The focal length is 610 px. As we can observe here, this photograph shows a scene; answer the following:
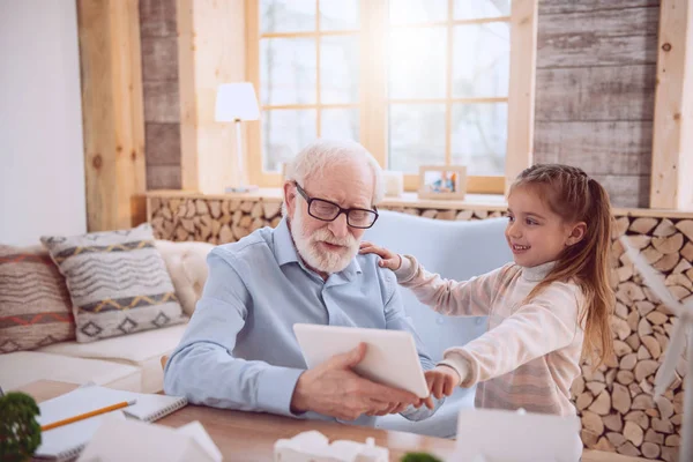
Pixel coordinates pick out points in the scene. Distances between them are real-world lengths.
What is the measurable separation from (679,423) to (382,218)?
4.97 ft

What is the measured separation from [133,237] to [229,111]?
85 cm

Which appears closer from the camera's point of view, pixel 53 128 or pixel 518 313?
pixel 518 313

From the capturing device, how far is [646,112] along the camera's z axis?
8.43ft

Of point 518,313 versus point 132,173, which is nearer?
point 518,313

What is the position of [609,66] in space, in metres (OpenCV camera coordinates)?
(1.12, -0.70, 2.60)

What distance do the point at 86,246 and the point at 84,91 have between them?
43.9 inches

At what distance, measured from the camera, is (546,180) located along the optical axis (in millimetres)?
1500

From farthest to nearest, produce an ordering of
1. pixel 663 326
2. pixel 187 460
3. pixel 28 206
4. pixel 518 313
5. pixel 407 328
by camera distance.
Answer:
1. pixel 28 206
2. pixel 663 326
3. pixel 407 328
4. pixel 518 313
5. pixel 187 460

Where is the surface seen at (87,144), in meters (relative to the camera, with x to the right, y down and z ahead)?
(-1.45, -0.48, 3.43)

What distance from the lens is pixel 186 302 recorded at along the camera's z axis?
2969 mm

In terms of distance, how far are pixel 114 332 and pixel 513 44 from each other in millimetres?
2233

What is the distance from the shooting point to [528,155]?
2.83 m

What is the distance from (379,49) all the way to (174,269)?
162 centimetres

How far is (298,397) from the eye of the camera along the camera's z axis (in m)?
1.16

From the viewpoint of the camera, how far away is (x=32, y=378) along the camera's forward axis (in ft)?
7.22

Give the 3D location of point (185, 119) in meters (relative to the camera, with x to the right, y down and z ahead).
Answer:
(-0.91, -0.63, 3.46)

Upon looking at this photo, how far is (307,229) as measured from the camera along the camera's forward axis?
1556mm

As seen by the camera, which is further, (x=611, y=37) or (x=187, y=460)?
(x=611, y=37)

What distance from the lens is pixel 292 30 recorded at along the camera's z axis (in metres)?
3.65

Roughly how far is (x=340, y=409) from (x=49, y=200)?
266 cm

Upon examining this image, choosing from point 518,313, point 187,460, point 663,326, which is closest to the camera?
point 187,460

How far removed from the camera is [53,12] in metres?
3.25
